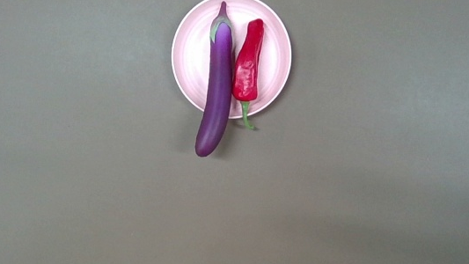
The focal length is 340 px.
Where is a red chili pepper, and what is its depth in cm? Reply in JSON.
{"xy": [245, 88], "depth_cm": 54.2}
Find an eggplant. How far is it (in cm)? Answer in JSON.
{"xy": [220, 80], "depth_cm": 53.5}
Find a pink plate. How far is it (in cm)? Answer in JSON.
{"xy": [191, 44], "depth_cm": 57.7}
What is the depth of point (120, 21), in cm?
58.3
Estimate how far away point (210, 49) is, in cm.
54.9
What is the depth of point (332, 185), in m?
0.615
